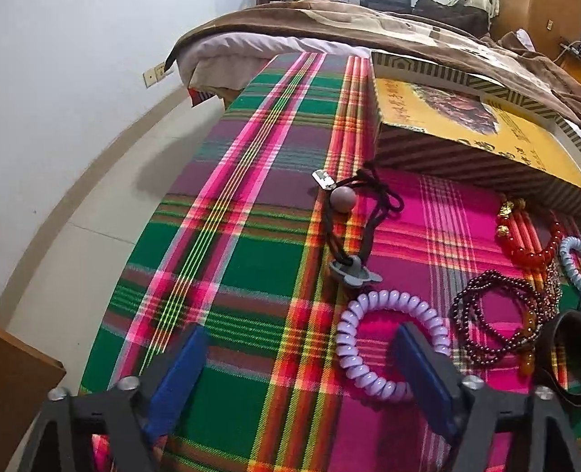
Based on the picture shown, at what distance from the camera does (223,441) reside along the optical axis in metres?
0.088

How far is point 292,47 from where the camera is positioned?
0.594m

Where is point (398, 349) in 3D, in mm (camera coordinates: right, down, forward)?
(45, 47, 102)

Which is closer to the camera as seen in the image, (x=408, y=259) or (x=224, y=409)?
(x=224, y=409)

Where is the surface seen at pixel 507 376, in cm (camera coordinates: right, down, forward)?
(10.8, 6.9, 9.3)

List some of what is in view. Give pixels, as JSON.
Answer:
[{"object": "lilac spiral hair tie", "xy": [353, 359]}, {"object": "red bead bracelet", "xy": [531, 250]}, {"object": "dark bead bracelet", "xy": [493, 323]}, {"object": "black band", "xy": [572, 354]}]

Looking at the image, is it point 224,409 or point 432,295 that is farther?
point 432,295

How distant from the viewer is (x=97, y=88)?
89.0 cm

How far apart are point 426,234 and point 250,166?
0.126 metres

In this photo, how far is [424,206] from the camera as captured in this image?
0.543 feet

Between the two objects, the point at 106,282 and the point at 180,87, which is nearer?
the point at 106,282

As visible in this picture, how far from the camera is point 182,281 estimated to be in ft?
0.449

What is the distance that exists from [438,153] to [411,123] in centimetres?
8.0

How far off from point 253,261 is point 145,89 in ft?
4.938

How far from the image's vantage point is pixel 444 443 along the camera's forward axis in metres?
0.080

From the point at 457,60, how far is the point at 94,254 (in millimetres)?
1357

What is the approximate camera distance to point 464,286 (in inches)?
5.06

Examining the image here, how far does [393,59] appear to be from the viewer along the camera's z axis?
0.301m
